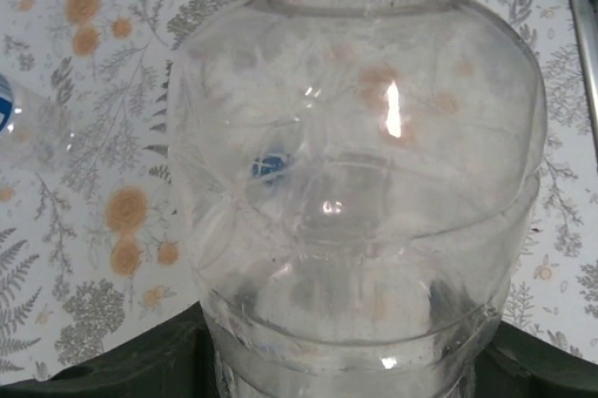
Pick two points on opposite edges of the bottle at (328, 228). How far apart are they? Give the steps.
Physical size ≈ 26.2 cm
Edge pixels: (185, 228), (526, 228)
Apparent size = 526 − 185 = 341 px
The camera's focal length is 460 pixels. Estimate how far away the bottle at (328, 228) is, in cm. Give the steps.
Distance = focal length × physical size ÷ apparent size = 460 × 26.2 ÷ 341 = 35.3 cm
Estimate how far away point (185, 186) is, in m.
0.376
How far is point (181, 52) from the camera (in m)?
0.406
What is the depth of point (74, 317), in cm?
38.4
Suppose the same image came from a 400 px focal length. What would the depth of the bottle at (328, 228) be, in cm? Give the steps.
Distance = focal length × physical size ÷ apparent size = 400 × 26.2 ÷ 341 = 30.7 cm
